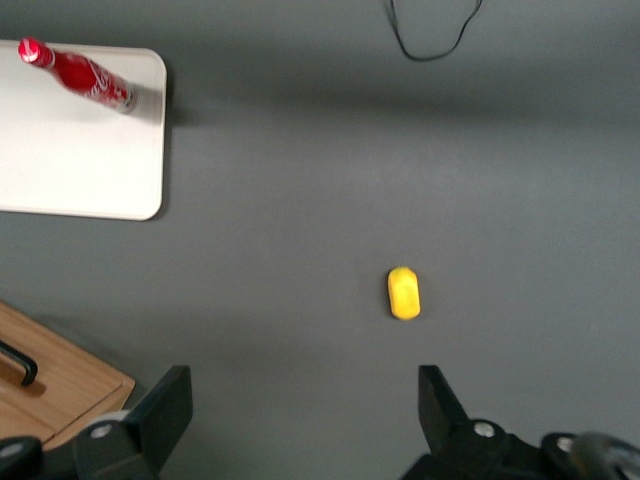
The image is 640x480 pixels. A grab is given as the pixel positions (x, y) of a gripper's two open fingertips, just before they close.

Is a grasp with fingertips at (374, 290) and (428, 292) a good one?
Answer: Yes

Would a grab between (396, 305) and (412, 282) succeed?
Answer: No

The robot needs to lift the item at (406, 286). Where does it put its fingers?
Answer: [[381, 293], [421, 289]]

